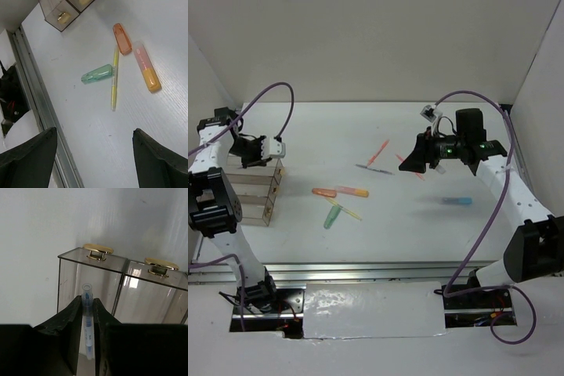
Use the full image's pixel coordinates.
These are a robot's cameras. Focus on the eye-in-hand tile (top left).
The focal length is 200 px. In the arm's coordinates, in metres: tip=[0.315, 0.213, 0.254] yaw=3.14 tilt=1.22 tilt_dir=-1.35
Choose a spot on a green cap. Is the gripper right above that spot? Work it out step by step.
Green cap: pixel (97, 74)
Going straight down, the gripper lands at: (167, 150)
Gap right in the picture: about -0.138 m
Gap up in the picture: about 0.177 m
Picture right, in the arm's axes = (cos(yaw), sin(yaw)) = (cos(3.14), sin(3.14)) = (-1.000, 0.002)
Picture up, in the arm's axes = (-sin(yaw), cos(yaw)) = (-0.002, -1.000)
Move = gap right * picture right + gap up * picture up = -0.138 * (-1.000, 0.002) + 0.177 * (-0.002, -1.000) = (0.138, -0.177) m
Target = tip + move = (0.315, 0.213) + (0.138, -0.177) = (0.453, 0.036) m
Length of the move = sqrt(0.138^2 + (-0.177)^2) = 0.224 m
Lined up (within 0.02 m)? 0.224 >= 0.02, so no
